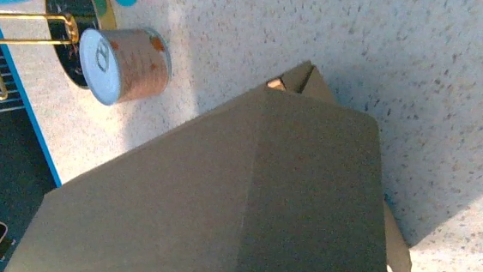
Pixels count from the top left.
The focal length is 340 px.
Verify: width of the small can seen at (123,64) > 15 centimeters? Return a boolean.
False
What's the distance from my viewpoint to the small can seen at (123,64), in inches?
That's 12.7 inches.
